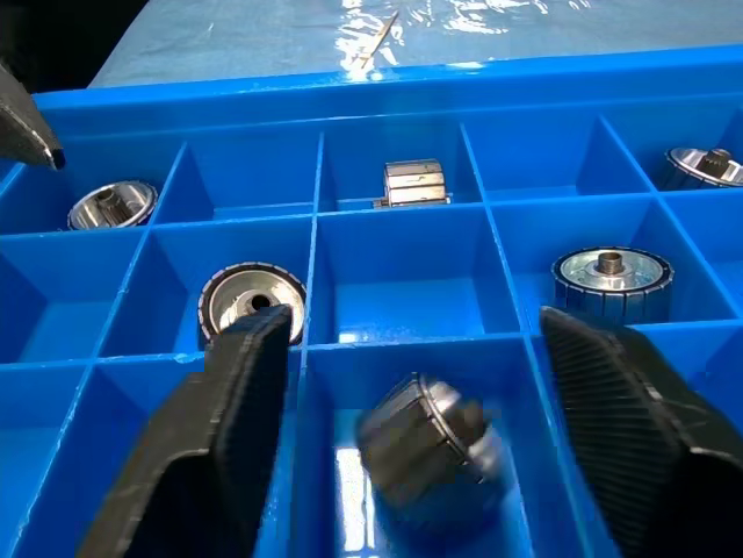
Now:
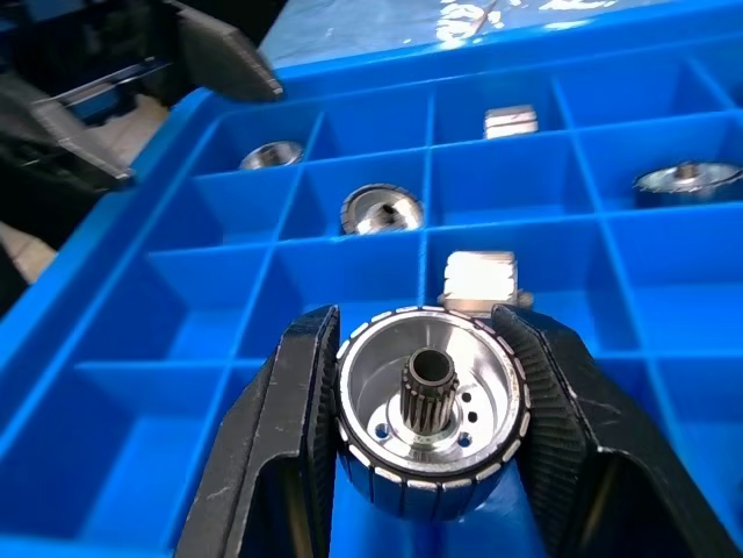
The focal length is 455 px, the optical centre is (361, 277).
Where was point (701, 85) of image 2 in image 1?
[618, 152]
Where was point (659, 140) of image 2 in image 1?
[580, 218]
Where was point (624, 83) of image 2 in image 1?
[539, 140]
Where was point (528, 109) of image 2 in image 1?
[435, 169]
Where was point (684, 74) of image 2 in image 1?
[600, 137]
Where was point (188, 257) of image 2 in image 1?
out of view
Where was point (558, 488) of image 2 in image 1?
on the gripper
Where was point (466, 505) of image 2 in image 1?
on the gripper
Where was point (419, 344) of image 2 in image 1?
out of view
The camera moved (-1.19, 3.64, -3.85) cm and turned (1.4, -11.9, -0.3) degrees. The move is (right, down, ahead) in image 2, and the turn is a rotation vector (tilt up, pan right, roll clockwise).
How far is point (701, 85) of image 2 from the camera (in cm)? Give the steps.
Match in image 1: (618, 152)
Lens distortion: too large to triangulate
Depth: about 18.1 cm
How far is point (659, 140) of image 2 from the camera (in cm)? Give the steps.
Match in image 1: (580, 218)
Lens distortion: too large to triangulate
Depth: about 16.9 cm
